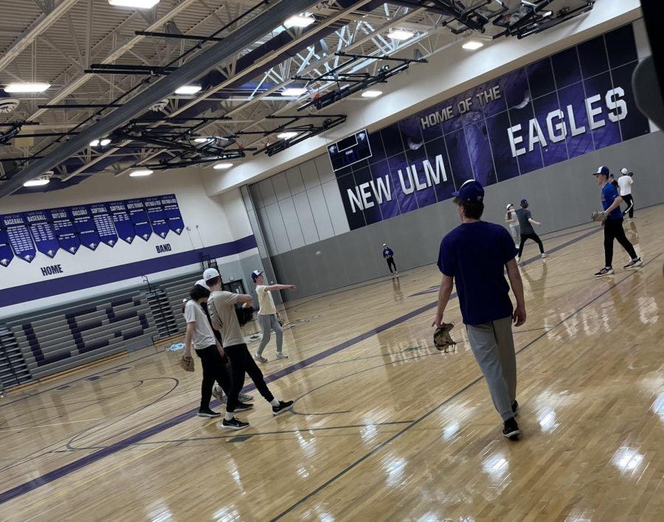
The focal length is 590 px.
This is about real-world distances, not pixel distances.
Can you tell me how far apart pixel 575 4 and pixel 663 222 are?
9.34 meters

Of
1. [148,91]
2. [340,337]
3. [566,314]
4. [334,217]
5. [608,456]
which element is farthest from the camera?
[334,217]

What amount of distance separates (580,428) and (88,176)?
26.3 metres

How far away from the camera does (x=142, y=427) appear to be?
8805 millimetres

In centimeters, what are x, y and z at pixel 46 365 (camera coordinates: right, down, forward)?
(-1155, 422, 2375)

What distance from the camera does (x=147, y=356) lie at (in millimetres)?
21719

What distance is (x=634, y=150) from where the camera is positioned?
2111 cm

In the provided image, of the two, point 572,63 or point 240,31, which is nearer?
point 240,31

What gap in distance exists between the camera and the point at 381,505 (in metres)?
3.86

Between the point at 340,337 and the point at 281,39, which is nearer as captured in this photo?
the point at 340,337

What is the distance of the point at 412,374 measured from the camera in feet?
23.7

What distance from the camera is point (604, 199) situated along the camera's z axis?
9.53 metres

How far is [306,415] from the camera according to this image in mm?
6758

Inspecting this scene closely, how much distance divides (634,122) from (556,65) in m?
3.65

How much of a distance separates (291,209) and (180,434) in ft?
80.8

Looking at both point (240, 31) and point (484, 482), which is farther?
point (240, 31)

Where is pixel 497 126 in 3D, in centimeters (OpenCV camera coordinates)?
(687, -559, 2439)

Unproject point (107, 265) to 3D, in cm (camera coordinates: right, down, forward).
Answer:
(-1028, 22, 2689)

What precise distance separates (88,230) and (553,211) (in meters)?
20.1

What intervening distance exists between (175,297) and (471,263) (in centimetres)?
2557

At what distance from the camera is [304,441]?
5793 mm

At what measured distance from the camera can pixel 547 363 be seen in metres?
5.98

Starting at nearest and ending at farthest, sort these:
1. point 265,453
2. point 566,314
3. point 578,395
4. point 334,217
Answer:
1. point 578,395
2. point 265,453
3. point 566,314
4. point 334,217
